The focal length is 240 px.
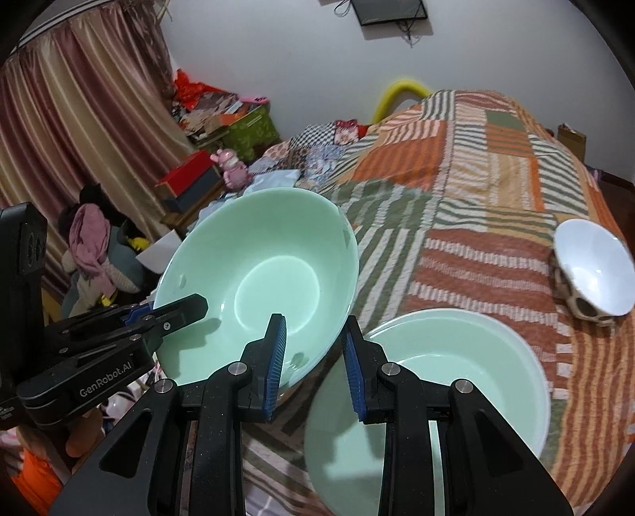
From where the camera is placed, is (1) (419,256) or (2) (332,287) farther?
(1) (419,256)

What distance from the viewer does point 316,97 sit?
1.411 meters

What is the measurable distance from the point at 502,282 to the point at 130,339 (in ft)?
1.030

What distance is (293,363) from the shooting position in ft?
0.423

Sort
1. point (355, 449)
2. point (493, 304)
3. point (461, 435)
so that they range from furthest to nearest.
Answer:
point (493, 304) > point (355, 449) > point (461, 435)

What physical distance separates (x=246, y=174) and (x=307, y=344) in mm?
1053

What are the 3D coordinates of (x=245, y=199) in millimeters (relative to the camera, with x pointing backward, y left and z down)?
(-175, 49, -48)

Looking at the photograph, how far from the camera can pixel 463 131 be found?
1.374 ft

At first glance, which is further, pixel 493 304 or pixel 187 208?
pixel 187 208

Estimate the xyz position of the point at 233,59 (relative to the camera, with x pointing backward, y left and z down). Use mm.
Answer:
(-1289, 571, -1525)

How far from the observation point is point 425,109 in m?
0.543

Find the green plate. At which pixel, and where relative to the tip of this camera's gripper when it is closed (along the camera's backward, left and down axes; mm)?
(455, 374), offset (-29, -116, 53)

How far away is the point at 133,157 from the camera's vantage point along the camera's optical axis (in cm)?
120.9

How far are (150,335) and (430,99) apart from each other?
2.758ft

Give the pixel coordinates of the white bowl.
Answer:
[595,269]

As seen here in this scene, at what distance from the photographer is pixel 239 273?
7.47 inches

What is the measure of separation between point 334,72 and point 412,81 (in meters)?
0.493

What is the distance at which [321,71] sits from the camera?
1.238 m

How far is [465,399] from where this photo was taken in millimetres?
55
